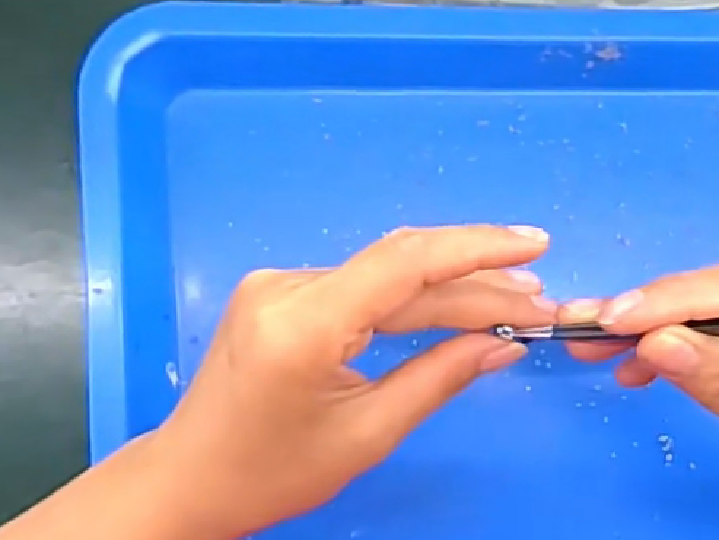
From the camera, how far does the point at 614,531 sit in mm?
334

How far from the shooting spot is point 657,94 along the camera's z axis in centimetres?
35.2

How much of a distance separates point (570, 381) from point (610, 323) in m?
0.12

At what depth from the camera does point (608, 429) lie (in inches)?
13.33

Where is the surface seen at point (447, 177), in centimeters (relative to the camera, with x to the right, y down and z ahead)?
(3.9, -3.9, 35.5)

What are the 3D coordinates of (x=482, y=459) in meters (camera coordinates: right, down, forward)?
(0.053, 0.081, 0.343)

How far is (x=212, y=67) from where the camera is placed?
13.64 inches

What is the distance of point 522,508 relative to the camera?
1.115 ft

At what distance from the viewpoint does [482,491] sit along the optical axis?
34.2 cm

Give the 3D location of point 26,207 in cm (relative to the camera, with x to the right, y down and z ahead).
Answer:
(-13.0, -2.3, 36.9)

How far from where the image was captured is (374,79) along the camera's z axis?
353 mm

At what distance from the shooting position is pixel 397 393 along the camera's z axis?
9.95 inches

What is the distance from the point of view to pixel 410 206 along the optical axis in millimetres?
356

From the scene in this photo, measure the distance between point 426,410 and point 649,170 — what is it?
0.16 meters

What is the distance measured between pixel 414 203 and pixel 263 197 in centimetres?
6.2

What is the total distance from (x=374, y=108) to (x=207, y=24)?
0.07 meters

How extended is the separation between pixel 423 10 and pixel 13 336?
0.21m

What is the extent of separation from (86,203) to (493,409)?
17.7 centimetres

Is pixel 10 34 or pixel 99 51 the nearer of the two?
pixel 99 51
